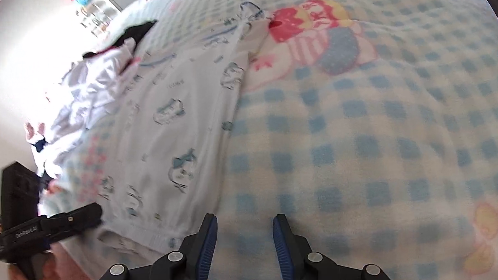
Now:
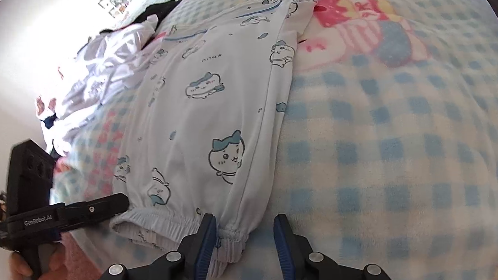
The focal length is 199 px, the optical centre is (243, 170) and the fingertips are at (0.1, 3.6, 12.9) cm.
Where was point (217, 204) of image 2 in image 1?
[172, 212]
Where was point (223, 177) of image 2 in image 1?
[181, 189]
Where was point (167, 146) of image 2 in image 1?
[140, 166]
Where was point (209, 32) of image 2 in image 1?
[176, 57]
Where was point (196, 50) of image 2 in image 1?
[165, 76]
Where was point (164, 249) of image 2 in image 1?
[140, 255]
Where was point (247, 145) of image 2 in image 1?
[198, 161]
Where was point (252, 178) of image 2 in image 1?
[199, 189]
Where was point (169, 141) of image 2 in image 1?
[142, 162]
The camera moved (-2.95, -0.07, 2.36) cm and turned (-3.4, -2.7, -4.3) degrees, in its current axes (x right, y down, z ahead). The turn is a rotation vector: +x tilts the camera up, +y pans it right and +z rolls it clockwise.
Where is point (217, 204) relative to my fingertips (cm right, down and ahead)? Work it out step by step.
Same point in image 1: (172, 212)
Lens distortion: too large to triangulate
Estimated depth ≈ 13.1 cm
Right of the camera = (x - centre x) × depth / focal length = (217 - 243) × 13.1 / 199 = -1.7 cm
Down from the camera = (y - centre y) × depth / focal length = (204 - 170) × 13.1 / 199 = 2.2 cm
Offset = (right, down, depth) - fingertips = (-1.7, 2.2, 13.1) - (0.1, 3.6, 12.9) = (-1.8, -1.4, 0.2) cm
Between the fingers? maybe
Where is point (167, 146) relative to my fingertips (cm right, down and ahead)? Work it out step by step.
Same point in image 1: (140, 166)
Lens distortion: too large to triangulate
Estimated depth ≈ 16.2 cm
Right of the camera ≈ -6.5 cm
Down from the camera ≈ -2.0 cm
Offset = (right, down, depth) - fingertips = (-6.5, -2.0, 16.2) - (0.1, 3.6, 12.9) = (-6.6, -5.6, 3.3) cm
Between the fingers? no
